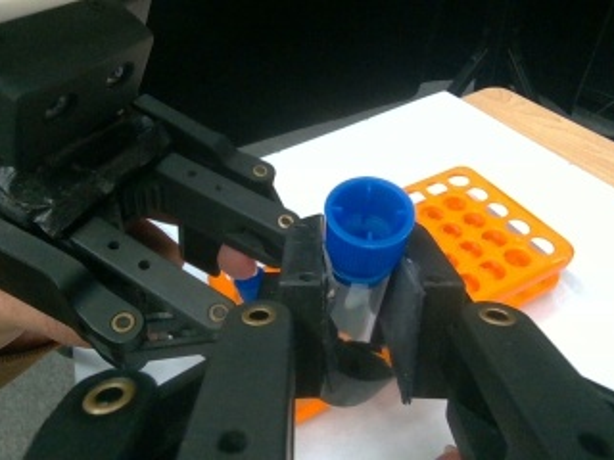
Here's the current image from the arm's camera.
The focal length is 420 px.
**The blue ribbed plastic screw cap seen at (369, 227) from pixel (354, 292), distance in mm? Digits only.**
15

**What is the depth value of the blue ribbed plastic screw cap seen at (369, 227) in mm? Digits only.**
89

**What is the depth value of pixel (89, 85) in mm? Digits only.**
123

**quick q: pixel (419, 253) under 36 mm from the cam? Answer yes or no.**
No

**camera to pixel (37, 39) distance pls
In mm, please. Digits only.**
111

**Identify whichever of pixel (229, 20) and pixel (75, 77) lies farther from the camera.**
pixel (229, 20)

